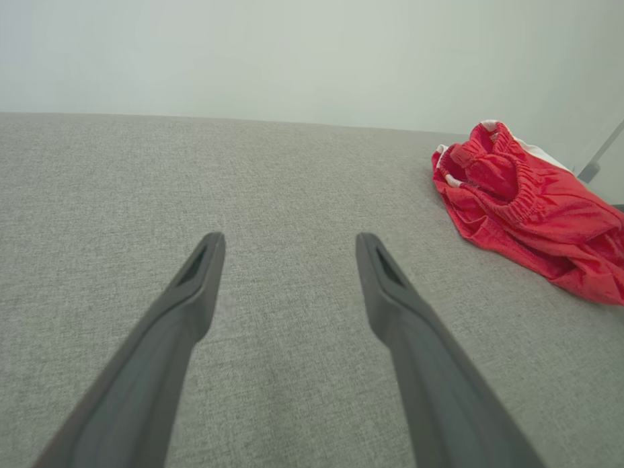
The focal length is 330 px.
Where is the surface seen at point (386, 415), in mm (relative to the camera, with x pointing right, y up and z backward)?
(35, -84, -156)

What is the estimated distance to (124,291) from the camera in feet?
0.52

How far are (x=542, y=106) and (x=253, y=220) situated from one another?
0.78 m

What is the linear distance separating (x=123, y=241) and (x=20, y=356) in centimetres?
7.5

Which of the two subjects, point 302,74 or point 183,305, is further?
point 302,74

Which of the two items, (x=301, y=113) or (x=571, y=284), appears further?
(x=301, y=113)

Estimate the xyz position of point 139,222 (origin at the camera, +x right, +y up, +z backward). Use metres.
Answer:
(-0.107, 0.007, -0.193)

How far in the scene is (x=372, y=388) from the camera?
16.3cm

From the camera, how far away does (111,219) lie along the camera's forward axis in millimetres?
189

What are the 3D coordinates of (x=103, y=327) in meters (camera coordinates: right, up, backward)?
(-0.096, -0.044, -0.142)

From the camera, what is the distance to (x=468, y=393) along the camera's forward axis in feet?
0.21

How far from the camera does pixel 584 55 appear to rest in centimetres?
66.6

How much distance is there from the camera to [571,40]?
2.072 ft

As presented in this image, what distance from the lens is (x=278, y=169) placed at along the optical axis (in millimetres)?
284

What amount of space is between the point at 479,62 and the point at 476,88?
0.157ft

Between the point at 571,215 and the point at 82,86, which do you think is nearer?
the point at 571,215

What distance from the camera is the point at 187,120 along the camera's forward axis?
1.032 feet

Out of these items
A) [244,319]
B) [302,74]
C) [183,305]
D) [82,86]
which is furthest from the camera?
[302,74]

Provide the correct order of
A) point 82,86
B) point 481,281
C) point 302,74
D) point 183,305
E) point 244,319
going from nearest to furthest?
1. point 183,305
2. point 244,319
3. point 481,281
4. point 82,86
5. point 302,74

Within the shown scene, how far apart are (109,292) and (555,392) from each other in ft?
0.82

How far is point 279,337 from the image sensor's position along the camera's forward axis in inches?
6.56

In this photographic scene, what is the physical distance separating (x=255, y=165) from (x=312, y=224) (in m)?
0.08

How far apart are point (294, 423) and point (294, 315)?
54mm
